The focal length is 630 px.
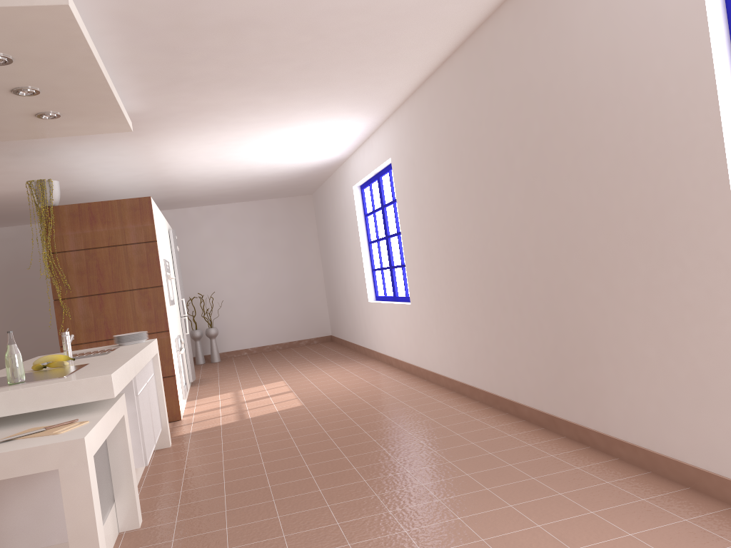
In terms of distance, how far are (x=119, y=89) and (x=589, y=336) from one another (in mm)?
3313

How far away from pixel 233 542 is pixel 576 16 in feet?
9.35

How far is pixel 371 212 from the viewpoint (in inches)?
294

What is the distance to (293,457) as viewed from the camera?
3.94 metres

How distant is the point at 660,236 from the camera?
8.63 ft

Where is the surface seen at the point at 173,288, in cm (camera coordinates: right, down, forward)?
(-214, 16, 705)

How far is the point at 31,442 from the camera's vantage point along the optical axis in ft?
7.27

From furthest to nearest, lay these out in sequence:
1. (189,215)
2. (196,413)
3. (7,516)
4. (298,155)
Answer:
(189,215), (298,155), (196,413), (7,516)

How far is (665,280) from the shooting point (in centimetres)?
263

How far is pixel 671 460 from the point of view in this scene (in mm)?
2735

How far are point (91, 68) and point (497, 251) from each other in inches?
103

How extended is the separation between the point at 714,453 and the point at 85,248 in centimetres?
489

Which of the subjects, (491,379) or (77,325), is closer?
(491,379)

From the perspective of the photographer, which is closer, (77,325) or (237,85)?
(237,85)

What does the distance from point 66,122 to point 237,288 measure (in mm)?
6208

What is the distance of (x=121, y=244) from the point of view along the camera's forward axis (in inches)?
217

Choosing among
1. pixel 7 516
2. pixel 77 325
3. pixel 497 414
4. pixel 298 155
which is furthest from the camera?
pixel 298 155

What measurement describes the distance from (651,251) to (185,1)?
8.05 feet

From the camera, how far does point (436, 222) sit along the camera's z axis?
515 centimetres

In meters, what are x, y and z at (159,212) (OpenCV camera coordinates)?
(-2.09, -0.62, 6.43)

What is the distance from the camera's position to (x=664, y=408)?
2751mm

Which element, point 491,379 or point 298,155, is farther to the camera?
point 298,155

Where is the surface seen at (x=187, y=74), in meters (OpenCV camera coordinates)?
(-1.15, -1.29, 4.08)
